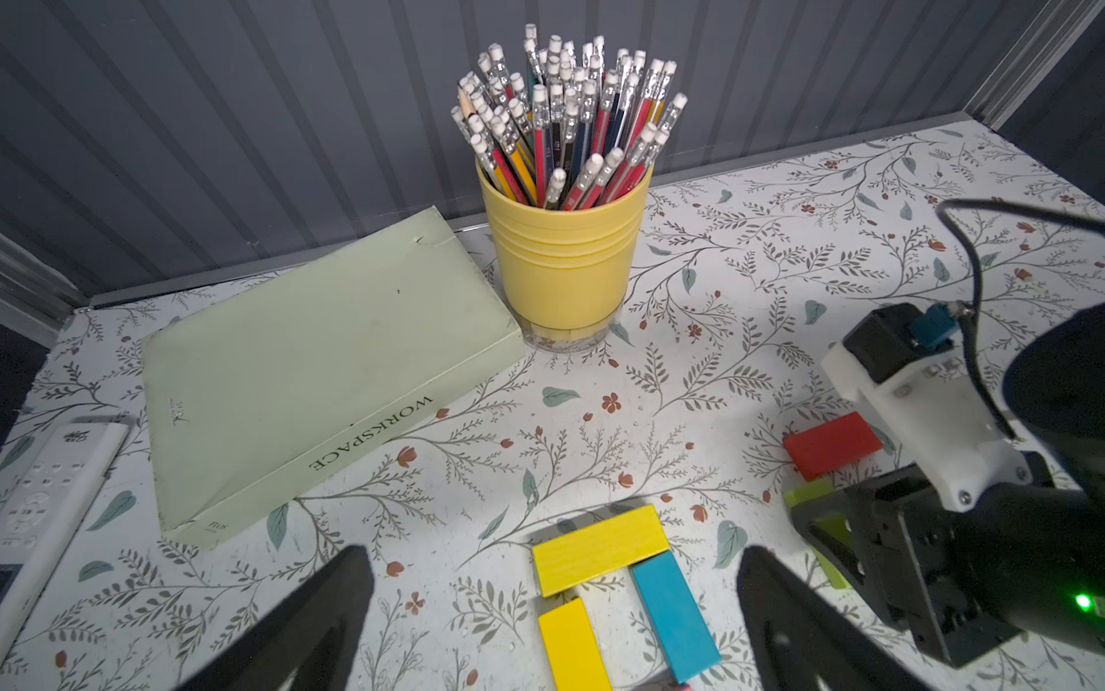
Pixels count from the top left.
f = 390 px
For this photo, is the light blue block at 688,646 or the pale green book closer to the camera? The light blue block.
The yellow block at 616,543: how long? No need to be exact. 0.09 m.
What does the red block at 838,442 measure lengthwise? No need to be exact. 0.07 m.
